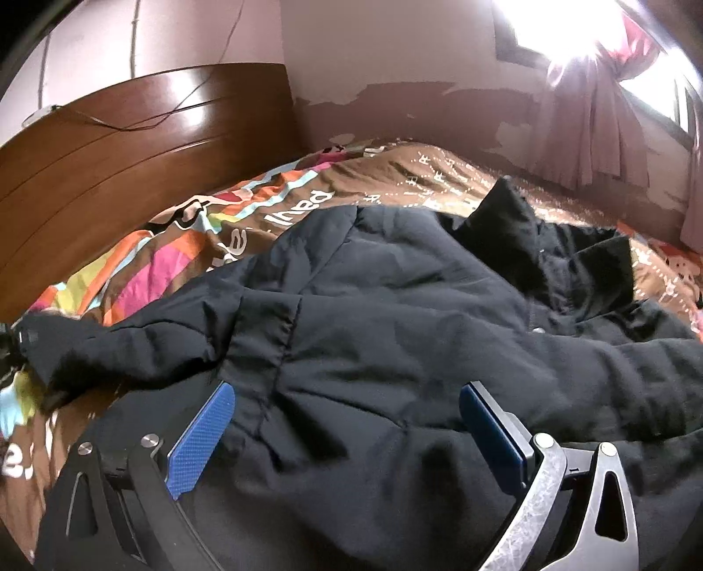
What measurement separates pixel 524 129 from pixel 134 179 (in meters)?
1.227

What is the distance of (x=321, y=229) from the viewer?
9.35 inches

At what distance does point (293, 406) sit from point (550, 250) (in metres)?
0.311

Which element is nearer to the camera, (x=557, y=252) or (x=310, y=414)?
(x=310, y=414)

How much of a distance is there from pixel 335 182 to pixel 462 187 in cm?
28.4

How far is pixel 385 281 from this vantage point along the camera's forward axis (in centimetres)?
19.3

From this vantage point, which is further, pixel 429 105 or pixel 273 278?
pixel 429 105

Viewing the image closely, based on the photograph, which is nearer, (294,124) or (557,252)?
(557,252)

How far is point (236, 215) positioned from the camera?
0.481 metres

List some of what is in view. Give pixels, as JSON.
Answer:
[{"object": "headboard", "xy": [132, 145]}]

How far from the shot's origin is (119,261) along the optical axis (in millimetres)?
395

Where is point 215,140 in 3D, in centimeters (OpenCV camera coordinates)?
(-44.7, -55.8, 70.8)

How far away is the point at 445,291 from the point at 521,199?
14.9 centimetres

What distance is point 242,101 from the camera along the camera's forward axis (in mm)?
732

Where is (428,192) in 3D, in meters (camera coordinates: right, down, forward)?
(0.161, -0.226, 0.488)

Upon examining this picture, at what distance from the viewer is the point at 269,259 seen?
0.700ft

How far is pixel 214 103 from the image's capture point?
2.119 feet

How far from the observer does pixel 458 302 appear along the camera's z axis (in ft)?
0.593
